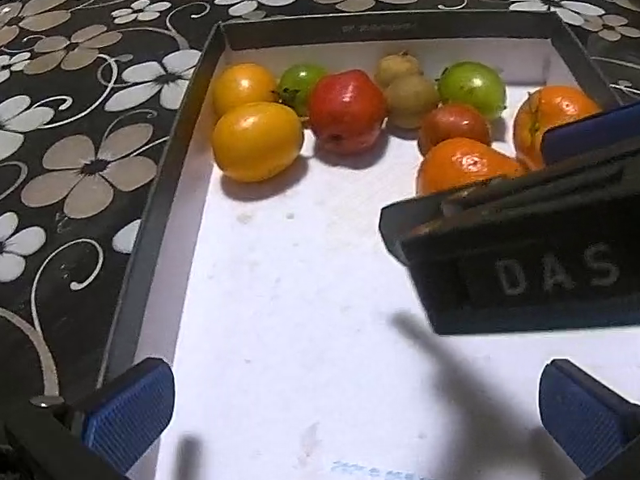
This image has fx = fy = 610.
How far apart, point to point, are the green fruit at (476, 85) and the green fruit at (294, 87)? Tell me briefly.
Close to 8.4 cm.
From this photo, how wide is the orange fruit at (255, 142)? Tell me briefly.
Roughly 3.8 cm.
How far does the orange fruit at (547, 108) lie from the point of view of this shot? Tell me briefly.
Maybe 23.3 cm.
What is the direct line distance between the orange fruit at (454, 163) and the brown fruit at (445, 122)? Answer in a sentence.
That's roughly 3.8 cm.
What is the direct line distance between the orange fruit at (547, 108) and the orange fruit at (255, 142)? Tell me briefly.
roughly 11.8 cm
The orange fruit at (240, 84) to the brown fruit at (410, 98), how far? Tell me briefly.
Best guess: 7.7 cm.
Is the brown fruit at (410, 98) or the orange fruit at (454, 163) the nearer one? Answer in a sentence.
Pretty sure it's the orange fruit.
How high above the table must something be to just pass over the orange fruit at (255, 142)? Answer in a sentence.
It reaches 3.4 cm.
